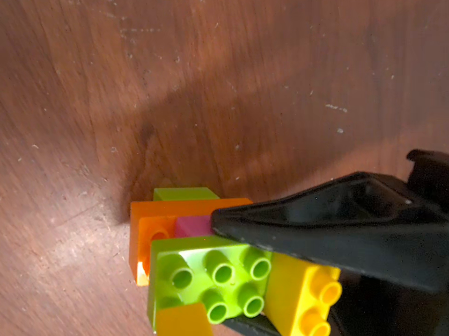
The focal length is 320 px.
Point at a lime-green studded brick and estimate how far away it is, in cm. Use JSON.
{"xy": [211, 270], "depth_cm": 12.4}
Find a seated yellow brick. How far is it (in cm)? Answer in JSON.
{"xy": [305, 288], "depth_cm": 12.3}
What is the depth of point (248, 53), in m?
0.16
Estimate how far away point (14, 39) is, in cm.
12.8
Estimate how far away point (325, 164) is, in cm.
21.0
